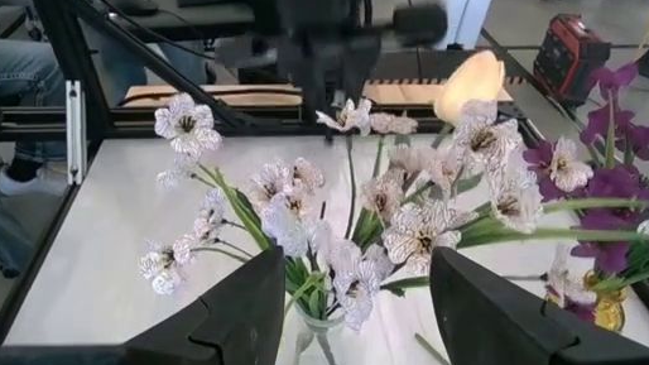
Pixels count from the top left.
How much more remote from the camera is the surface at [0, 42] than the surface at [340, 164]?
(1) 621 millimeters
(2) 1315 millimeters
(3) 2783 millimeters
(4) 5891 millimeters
1
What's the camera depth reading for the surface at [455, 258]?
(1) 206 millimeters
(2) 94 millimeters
2
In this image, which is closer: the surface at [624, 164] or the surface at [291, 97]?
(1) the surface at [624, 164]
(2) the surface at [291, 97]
1
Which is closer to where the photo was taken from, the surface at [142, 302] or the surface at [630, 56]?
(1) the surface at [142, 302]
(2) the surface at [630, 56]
1
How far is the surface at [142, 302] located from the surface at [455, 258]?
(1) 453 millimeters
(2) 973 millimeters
1
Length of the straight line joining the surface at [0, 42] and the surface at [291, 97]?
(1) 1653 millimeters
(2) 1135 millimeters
2
